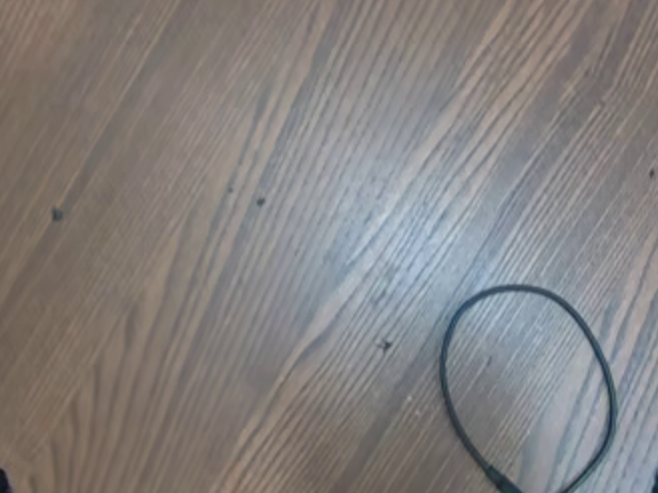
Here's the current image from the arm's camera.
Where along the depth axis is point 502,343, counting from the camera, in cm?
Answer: 43.1 cm
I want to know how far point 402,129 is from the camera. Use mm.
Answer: 463 mm
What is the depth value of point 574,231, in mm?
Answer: 434 mm
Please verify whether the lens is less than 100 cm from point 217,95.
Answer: yes
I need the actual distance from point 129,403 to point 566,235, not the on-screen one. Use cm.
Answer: 32.7 cm
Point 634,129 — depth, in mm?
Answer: 438 mm
